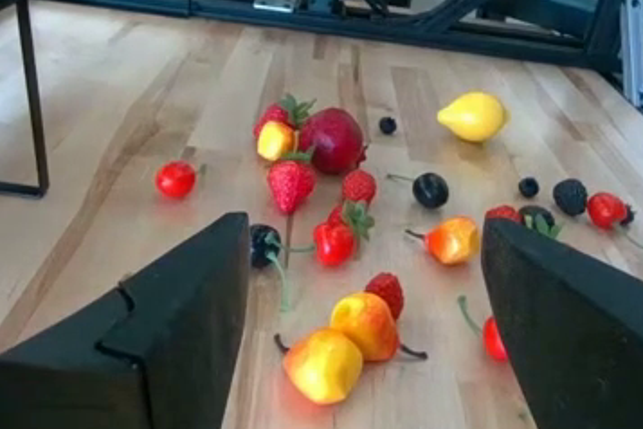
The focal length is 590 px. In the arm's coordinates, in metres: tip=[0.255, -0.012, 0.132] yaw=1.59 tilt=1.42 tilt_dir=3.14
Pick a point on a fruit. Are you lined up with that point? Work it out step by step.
Fruit: at (337, 231)
Spot straight below the gripper: below the image
Error right in the image: about 0.022 m
Error up in the image: about 0.200 m
Image right, in the arm's axes = (cos(yaw), sin(yaw)) = (cos(1.59), sin(1.59)) = (-0.019, 1.000)
Image up, in the arm's axes = (-sin(yaw), cos(yaw)) = (-1.000, -0.019)
Move = error right * image right + error up * image up = 0.022 * (-0.019, 1.000) + 0.200 * (-1.000, -0.019) = (-0.200, 0.018) m
Target = tip + move = (0.255, -0.012) + (-0.200, 0.018) = (0.055, 0.006) m
Length of the move = sqrt((-0.200)^2 + 0.018^2) = 0.201 m
Lined up (within 0.02 m)? 0.201 >= 0.02, so no
